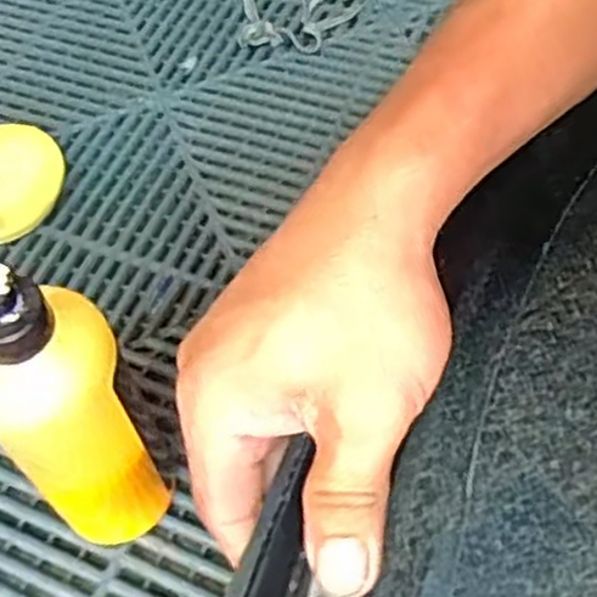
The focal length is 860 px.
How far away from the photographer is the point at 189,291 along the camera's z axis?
557mm

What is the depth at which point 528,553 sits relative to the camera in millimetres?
329

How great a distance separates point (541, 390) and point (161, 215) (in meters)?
0.325

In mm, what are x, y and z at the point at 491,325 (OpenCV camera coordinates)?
(76, 9, 344)

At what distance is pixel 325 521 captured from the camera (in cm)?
26.9

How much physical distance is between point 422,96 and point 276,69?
1.350 feet

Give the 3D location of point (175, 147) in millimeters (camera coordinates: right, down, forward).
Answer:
(-91, -112, 622)

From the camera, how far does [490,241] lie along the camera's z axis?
0.342m

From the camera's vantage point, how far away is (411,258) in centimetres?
25.8

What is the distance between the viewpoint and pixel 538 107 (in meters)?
0.280

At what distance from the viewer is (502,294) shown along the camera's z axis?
34.7cm

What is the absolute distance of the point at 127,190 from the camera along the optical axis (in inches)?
23.84

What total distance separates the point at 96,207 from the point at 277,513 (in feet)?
1.191

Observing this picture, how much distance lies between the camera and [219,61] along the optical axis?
0.660 meters

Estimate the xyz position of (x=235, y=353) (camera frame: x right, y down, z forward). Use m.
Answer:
(-0.019, 0.015, 0.259)
